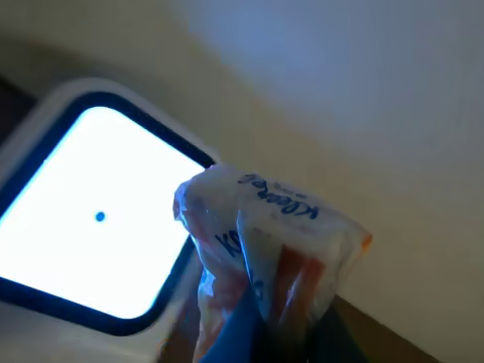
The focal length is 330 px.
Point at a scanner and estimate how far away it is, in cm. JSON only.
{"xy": [74, 218], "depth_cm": 12.8}
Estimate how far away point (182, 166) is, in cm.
16.1
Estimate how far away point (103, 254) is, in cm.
13.3
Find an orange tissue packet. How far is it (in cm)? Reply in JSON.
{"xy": [264, 247], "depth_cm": 7.6}
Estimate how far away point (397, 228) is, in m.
0.246
